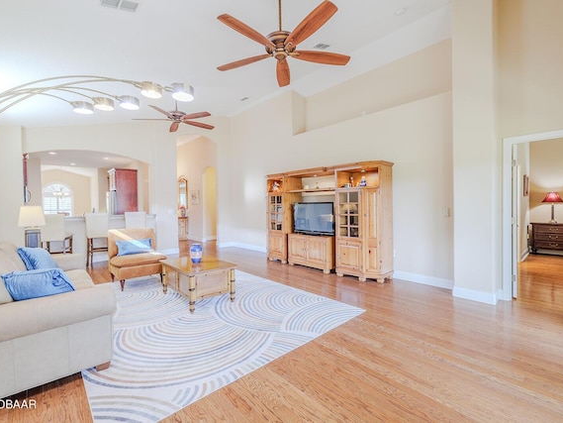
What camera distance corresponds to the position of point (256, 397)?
2003mm

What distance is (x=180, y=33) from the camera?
3730 mm

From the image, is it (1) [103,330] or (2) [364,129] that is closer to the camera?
(1) [103,330]

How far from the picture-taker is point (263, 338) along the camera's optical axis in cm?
289

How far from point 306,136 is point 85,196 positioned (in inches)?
519

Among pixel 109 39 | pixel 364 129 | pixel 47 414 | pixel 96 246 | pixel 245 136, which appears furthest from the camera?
pixel 245 136

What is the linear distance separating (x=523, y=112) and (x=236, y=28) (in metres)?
3.78

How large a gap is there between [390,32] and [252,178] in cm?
481

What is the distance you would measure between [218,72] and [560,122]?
5.09 m

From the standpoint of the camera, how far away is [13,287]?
6.75 ft

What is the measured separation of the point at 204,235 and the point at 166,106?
195 inches

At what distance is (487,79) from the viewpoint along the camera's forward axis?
3.75 m

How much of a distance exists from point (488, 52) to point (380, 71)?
80.1 inches

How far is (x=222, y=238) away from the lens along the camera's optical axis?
347 inches

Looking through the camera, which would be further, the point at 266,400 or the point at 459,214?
the point at 459,214

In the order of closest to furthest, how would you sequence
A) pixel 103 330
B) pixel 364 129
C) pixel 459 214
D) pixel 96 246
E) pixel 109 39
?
pixel 103 330, pixel 109 39, pixel 459 214, pixel 364 129, pixel 96 246

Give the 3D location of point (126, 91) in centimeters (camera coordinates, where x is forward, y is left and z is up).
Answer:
(496, 276, 212)

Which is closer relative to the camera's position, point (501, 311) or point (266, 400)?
point (266, 400)

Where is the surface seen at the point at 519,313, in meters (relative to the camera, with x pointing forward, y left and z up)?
(3.51, -2.88, -1.23)

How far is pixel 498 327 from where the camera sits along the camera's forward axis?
123 inches

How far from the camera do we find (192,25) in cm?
364

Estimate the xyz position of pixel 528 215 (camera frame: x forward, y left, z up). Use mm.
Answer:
(7300, -6195, -101)

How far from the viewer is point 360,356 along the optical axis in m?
2.54
